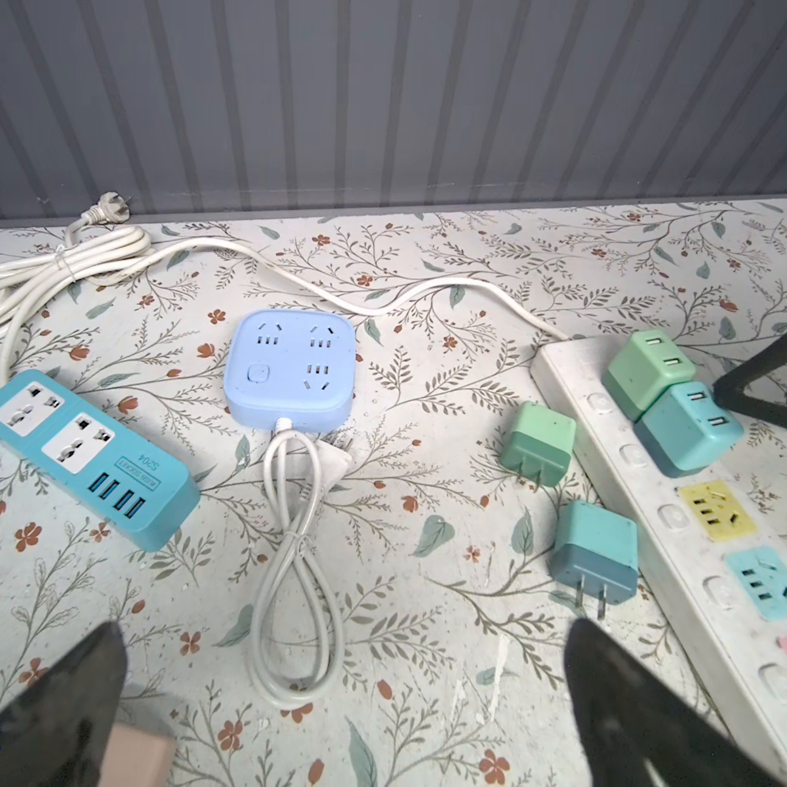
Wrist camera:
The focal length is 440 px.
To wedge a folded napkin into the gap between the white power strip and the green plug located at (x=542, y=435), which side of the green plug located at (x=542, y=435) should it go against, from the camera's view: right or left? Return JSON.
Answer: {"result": "right"}
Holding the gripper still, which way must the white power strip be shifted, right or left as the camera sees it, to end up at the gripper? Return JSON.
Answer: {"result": "left"}
